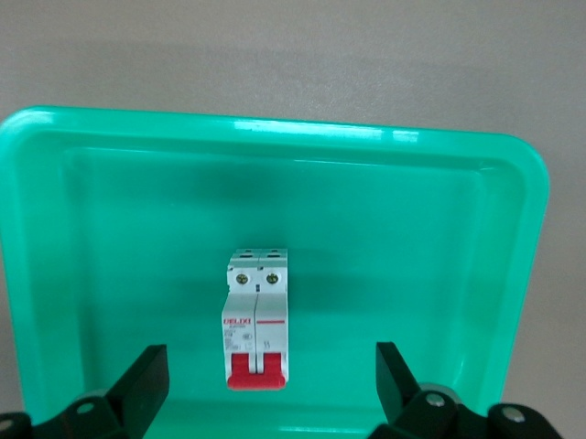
Are the camera and the spot at (481, 122) separated by more than 0.55 meters?
no
How far does the camera sit from the spot at (11, 199)?
0.209 meters
Along the viewing direction, how far away is the spot at (396, 340)?
0.265 meters
